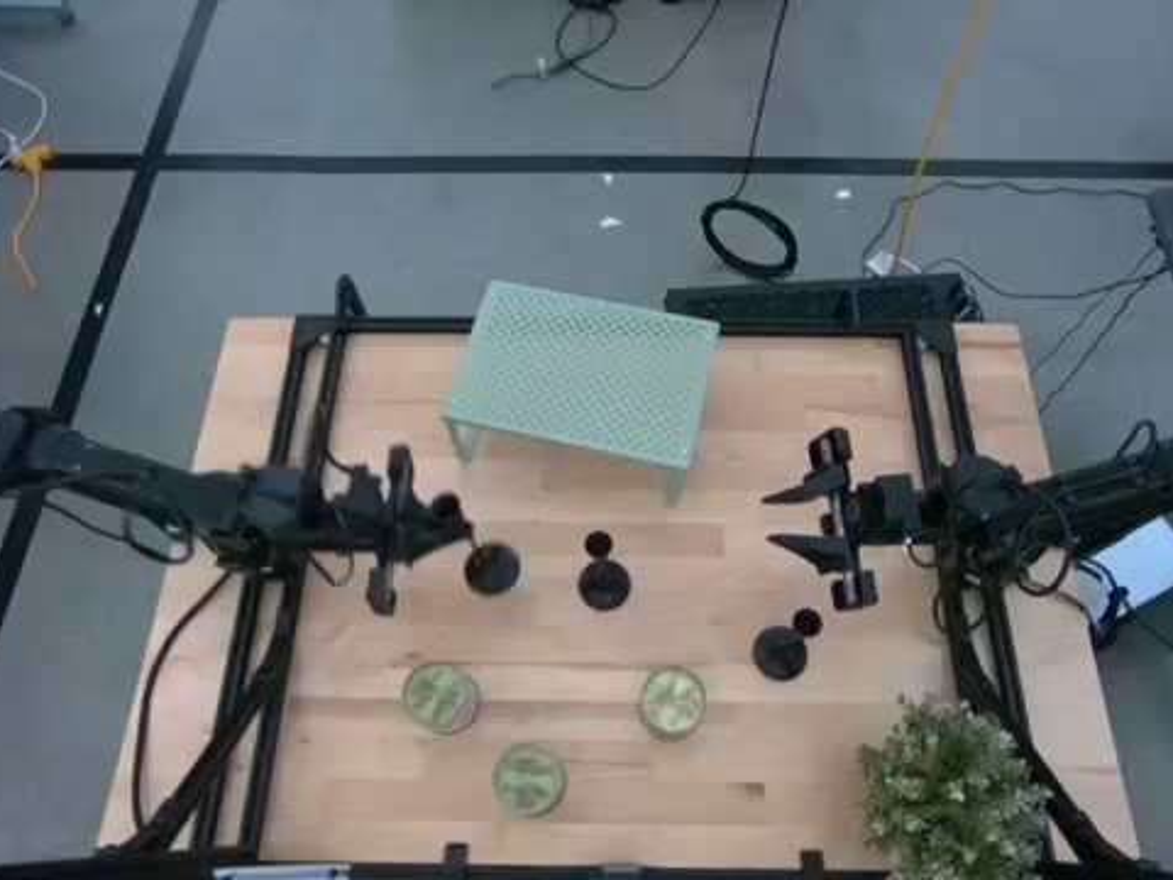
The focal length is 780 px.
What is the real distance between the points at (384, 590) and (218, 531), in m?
0.193
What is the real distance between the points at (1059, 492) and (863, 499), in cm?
19.9
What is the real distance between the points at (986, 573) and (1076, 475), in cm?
18.9
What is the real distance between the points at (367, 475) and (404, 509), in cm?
6.8
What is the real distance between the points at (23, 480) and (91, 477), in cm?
8.1
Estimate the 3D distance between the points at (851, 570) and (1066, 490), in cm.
23.2
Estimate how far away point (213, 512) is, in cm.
79.6
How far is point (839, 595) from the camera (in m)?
0.780
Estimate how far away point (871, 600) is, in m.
0.725
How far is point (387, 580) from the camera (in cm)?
76.7
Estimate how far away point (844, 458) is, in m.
0.792
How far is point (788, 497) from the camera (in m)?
0.764
